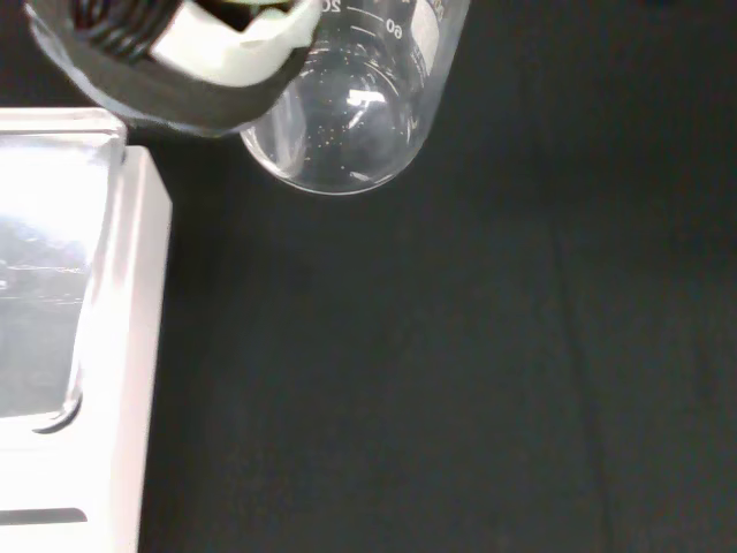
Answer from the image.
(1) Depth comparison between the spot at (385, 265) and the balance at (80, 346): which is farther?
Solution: The spot at (385, 265), by depth.
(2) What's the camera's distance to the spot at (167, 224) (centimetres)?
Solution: Somewhere near 39.2cm.
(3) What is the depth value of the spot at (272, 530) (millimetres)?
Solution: I'd say 330mm.
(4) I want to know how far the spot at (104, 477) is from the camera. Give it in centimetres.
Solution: Approximately 27.8cm.
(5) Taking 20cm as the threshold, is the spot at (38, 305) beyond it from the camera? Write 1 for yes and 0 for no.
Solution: 1
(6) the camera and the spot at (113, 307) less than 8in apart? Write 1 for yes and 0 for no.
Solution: 0
